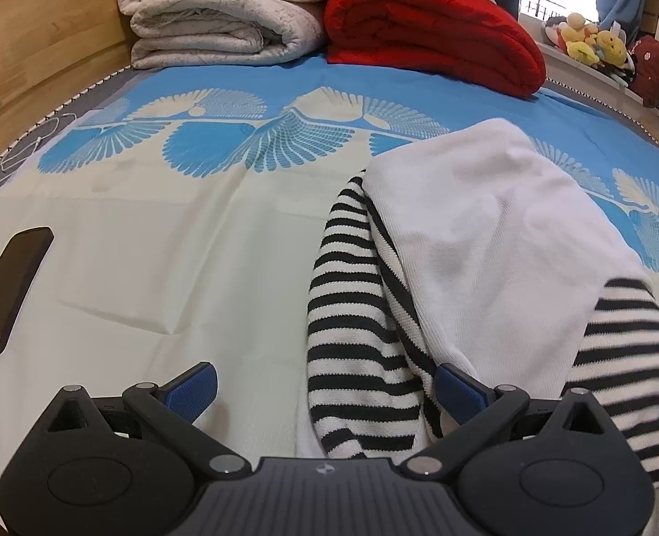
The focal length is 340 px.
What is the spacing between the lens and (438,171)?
0.678ft

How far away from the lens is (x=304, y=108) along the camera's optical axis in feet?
1.579

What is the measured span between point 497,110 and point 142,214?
67.8 centimetres

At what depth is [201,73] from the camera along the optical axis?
68.2 centimetres

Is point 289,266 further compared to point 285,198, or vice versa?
point 285,198

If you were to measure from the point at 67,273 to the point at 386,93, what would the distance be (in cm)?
59.6

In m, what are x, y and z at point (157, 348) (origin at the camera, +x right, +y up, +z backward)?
(-0.122, -0.056, -0.213)

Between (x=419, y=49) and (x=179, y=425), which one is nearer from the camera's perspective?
(x=179, y=425)

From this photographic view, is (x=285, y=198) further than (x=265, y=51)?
No

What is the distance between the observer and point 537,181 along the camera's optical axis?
0.672ft

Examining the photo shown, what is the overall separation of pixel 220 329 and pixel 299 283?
2.71 inches

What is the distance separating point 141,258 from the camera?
0.272m

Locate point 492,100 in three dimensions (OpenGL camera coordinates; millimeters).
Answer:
(376, 395, -651)

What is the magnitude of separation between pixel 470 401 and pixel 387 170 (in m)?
0.153

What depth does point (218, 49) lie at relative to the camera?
0.714 m

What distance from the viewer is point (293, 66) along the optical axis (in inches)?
28.08

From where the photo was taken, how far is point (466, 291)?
158 mm

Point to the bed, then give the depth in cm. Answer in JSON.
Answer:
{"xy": [156, 254], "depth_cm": 27.6}
